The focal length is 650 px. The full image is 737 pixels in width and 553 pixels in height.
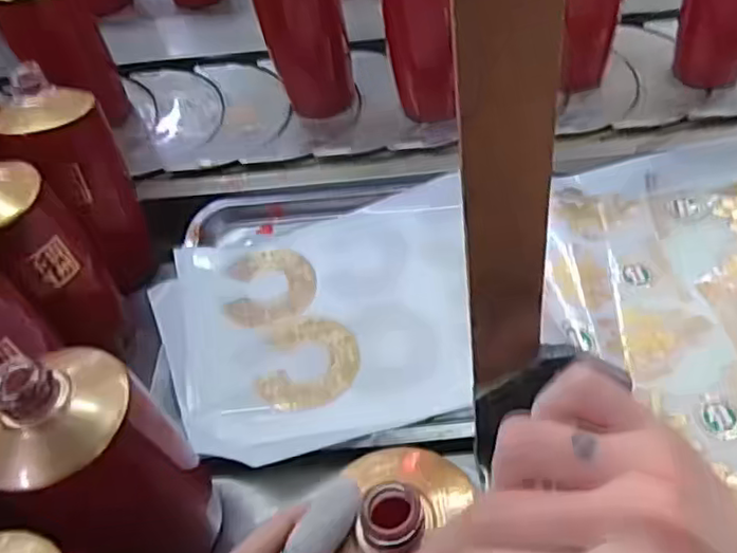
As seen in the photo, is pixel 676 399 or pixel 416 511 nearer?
pixel 416 511

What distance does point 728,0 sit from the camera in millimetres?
578

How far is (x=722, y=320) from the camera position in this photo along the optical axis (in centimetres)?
50.8

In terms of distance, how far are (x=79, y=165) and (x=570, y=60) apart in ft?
1.56

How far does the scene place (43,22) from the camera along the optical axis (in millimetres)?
660

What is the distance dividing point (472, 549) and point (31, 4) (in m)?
0.67

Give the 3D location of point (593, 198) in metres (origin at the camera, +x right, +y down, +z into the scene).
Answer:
(0.218, -0.076, 0.608)

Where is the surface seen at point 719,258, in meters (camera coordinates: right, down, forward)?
(0.312, -0.016, 0.551)

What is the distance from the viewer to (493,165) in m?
0.27

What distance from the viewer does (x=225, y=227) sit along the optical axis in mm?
633

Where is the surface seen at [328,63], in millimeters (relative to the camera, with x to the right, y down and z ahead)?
(-41, -222, 674)

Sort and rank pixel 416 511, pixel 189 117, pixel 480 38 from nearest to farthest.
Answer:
pixel 480 38
pixel 416 511
pixel 189 117

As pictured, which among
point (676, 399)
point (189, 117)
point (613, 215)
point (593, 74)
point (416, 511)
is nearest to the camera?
point (416, 511)

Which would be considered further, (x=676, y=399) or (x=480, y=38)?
(x=676, y=399)

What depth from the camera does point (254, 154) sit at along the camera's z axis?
0.69 metres

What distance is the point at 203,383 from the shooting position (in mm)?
537

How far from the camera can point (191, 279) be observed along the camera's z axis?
23.36 inches

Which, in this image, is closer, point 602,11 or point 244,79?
point 602,11

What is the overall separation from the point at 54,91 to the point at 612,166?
0.49 metres

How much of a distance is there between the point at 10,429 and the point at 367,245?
13.11 inches

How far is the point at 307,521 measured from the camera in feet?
0.92

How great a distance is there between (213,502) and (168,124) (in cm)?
43.9

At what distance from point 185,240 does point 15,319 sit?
0.587 feet
